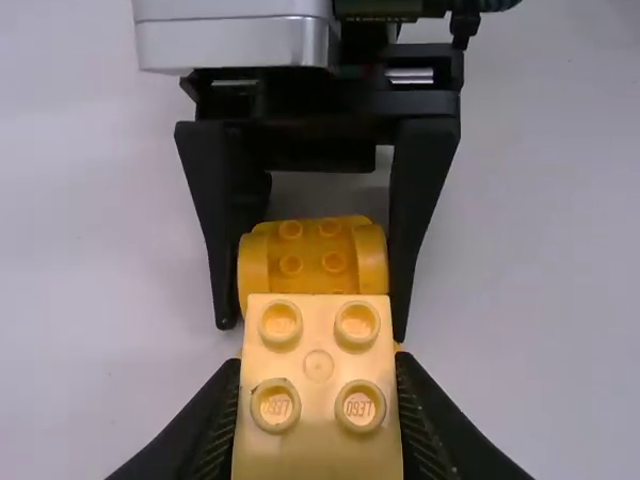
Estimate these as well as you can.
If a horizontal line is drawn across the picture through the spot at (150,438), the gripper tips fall above it.
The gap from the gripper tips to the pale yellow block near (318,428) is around 0.016 metres.
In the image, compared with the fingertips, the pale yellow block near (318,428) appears lower.
